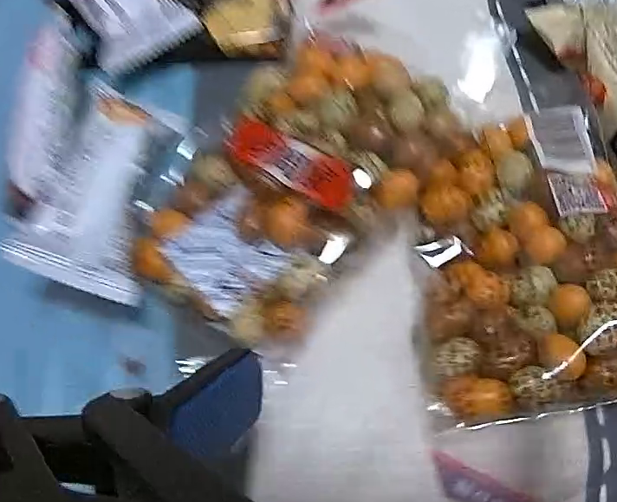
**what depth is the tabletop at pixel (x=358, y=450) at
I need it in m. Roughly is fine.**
0.22 meters

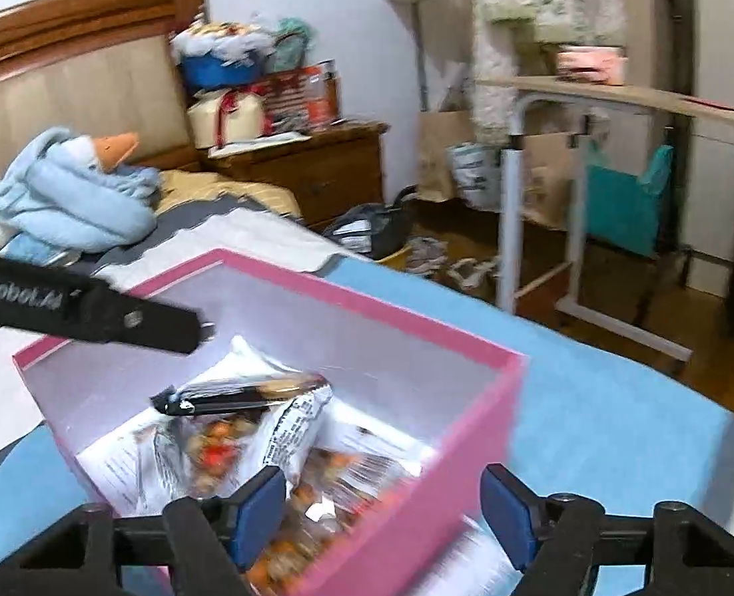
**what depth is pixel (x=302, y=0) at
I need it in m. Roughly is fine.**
1.31 meters

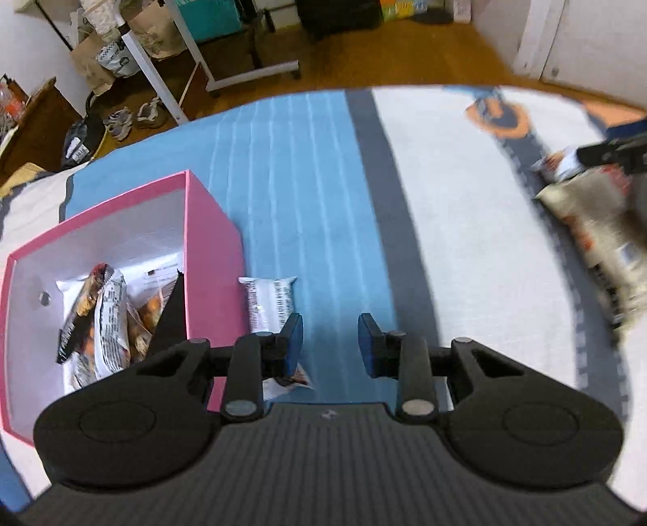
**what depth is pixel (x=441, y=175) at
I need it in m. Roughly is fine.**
0.27 meters

